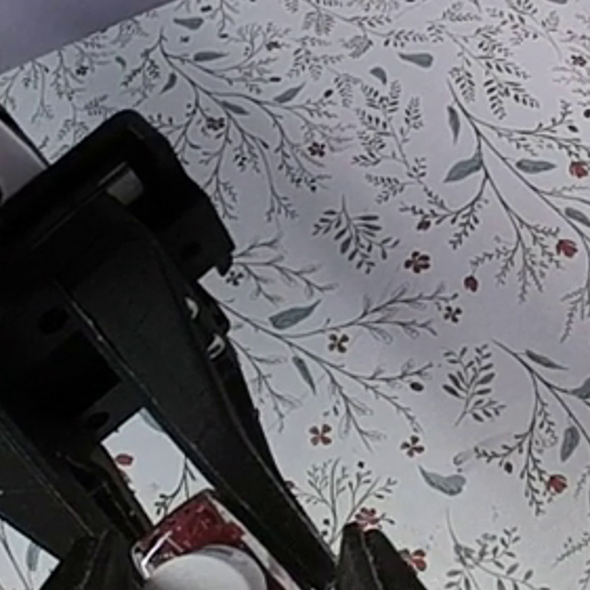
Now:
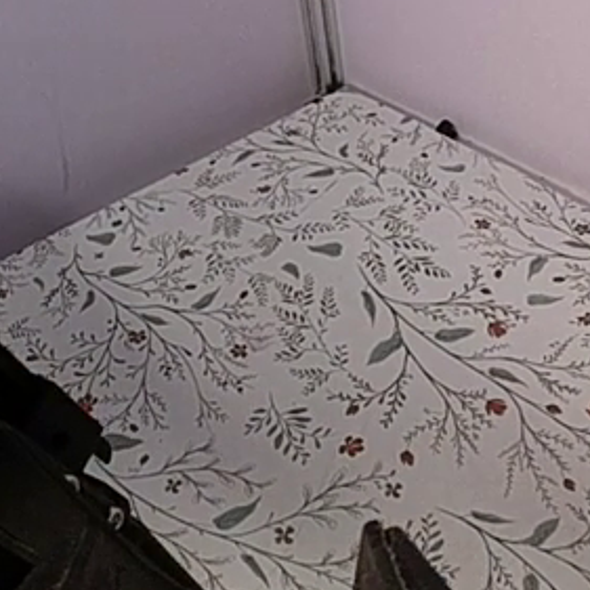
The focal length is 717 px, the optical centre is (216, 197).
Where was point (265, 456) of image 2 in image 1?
[330, 259]
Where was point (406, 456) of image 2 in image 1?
[470, 281]
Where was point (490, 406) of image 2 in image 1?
[561, 246]
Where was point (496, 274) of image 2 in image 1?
[585, 113]
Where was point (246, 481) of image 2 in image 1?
[308, 283]
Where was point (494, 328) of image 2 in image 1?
[576, 168]
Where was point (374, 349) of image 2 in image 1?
[453, 167]
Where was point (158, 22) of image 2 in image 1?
out of view
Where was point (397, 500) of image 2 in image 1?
[455, 325]
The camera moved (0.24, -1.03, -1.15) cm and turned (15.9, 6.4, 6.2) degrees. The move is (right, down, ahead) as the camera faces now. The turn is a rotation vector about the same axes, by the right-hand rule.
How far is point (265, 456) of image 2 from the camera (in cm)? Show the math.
Match in image 1: (330, 259)
Lens distortion: too large to triangulate
Estimated depth ~ 46.8 cm
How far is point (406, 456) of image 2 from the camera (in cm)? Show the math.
Match in image 1: (470, 281)
Lens distortion: too large to triangulate
Estimated depth ~ 44.5 cm
